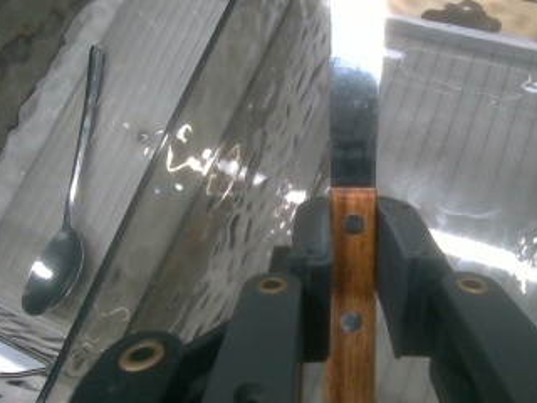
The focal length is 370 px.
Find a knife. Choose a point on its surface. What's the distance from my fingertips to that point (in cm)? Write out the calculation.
Where the fingertips would meet: pixel (348, 222), depth: about 11.2 cm
Knife: pixel (358, 306), depth: about 8.5 cm
Ahead = object depth - fingertip depth = 8.5 - 11.2 = -2.7 cm
Right of the fingertips: about 0.0 cm
Down from the fingertips: about 1.8 cm
Straight-line distance = sqrt(ahead^2 + right^2 + down^2) = sqrt((-2.7)^2 + 0.0^2 + 1.8^2) = 3.2 cm
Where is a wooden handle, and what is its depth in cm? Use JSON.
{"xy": [353, 202], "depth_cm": 8.5}
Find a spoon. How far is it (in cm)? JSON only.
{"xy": [57, 266], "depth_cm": 20.7}
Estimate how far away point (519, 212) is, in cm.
18.7
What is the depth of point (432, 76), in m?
0.22
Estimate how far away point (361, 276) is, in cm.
8.5
